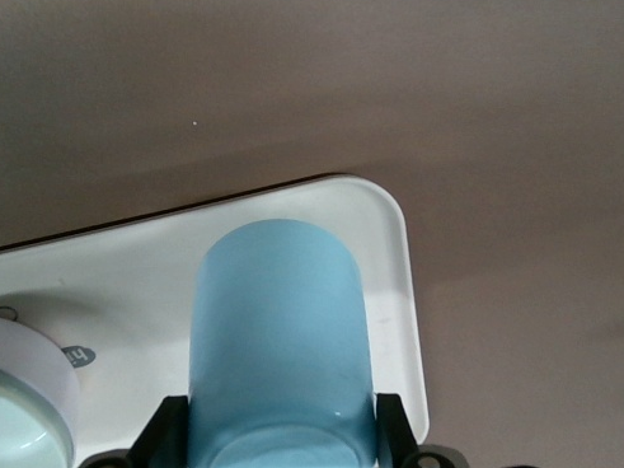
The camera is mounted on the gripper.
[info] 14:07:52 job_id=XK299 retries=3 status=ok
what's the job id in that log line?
the job id is XK299.
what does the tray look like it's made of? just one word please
plastic
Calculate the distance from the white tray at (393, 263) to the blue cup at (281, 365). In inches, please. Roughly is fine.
6
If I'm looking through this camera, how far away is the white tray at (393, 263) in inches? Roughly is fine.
11
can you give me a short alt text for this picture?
blue cup held over a white tray
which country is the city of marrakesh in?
morocco
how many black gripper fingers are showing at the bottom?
there are two black gripper fingers.
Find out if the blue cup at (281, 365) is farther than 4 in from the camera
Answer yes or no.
yes
